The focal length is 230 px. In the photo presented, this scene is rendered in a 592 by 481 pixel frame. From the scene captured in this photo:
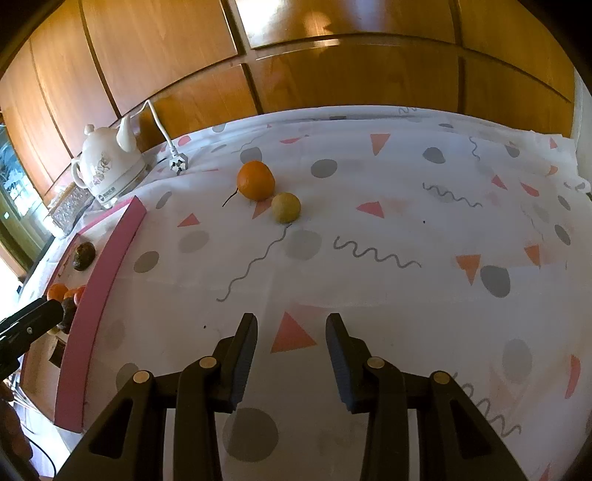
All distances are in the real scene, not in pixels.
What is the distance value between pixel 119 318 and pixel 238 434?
150mm

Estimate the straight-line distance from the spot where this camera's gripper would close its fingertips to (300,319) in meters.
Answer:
0.008

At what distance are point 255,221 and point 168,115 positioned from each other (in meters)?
0.418

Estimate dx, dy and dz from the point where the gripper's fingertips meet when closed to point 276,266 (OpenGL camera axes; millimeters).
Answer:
(-12, 30, -39)

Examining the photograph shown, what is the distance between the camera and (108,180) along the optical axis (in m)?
0.335

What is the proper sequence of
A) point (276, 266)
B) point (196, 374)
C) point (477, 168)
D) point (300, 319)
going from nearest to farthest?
point (196, 374)
point (300, 319)
point (276, 266)
point (477, 168)

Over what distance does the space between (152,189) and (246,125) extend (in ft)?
0.675

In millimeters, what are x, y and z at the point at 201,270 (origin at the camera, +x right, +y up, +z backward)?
(-74, -11, -178)

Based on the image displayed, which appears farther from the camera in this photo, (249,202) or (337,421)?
(249,202)

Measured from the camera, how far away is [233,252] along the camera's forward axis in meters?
0.186

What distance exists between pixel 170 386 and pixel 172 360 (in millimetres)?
77

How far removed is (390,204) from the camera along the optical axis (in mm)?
185

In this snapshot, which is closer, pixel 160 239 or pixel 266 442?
pixel 266 442

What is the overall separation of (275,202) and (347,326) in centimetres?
11.8

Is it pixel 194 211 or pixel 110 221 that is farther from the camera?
pixel 110 221

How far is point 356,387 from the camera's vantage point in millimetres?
67

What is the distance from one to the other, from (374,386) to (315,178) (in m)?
0.210

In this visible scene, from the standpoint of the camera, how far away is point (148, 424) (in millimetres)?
45

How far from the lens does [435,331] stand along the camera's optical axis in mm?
110

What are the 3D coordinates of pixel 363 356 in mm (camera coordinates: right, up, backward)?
(29, -39, -81)

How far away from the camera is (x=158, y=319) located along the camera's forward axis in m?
0.152

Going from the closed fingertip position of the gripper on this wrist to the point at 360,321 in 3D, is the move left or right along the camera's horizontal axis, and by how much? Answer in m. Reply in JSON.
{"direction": "right", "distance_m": 0.040}

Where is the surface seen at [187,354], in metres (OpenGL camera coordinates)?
(-0.068, -0.064, -0.131)

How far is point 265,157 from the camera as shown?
10.58 inches

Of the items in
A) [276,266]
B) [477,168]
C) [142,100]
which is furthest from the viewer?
[142,100]

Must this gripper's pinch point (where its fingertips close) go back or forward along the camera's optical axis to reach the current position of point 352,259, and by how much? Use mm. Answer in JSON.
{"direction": "forward", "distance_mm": 29}

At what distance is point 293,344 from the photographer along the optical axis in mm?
126
